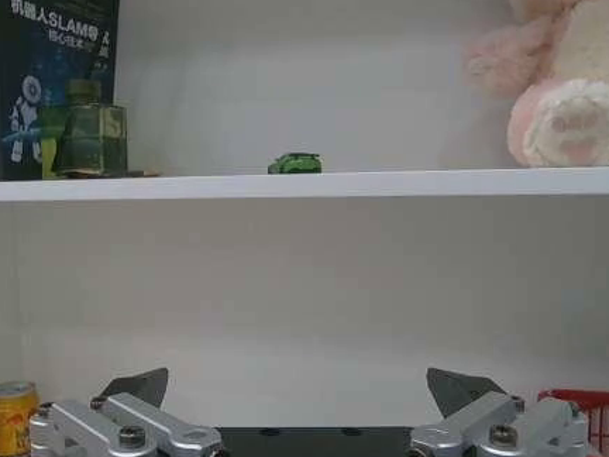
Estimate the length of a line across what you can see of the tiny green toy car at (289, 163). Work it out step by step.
Real span ≈ 4.8 cm
Edges: (272, 164), (320, 162)
Span in the image = √((320 − 272)² + (164 − 162)²) = 48 px
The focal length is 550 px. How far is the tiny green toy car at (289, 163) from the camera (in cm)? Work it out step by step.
Depth = focal length × real span / span in the image = 550 × 4.8 / 48 = 55.0 cm
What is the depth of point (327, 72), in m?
0.651
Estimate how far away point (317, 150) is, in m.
0.665
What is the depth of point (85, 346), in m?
0.794
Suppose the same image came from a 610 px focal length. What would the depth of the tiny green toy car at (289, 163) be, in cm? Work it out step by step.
Depth = focal length × real span / span in the image = 610 × 4.8 / 48 = 61.0 cm
